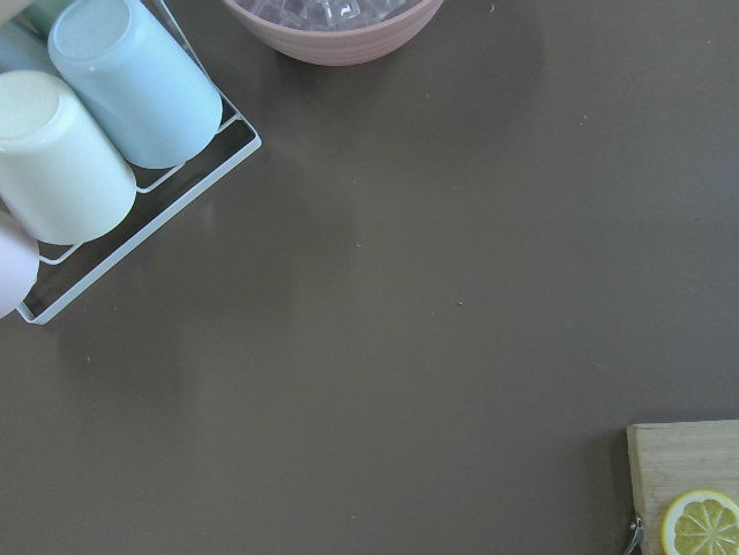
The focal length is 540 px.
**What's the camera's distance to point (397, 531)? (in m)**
About 0.380 m.

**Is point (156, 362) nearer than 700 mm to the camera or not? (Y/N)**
Y.

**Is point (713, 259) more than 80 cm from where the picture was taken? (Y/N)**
N.

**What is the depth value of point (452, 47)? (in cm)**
Looks like 44.7 cm.

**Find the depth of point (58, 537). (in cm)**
I'd estimate 38.5 cm.

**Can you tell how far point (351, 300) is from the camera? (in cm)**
Roughly 41.1 cm from the viewpoint.

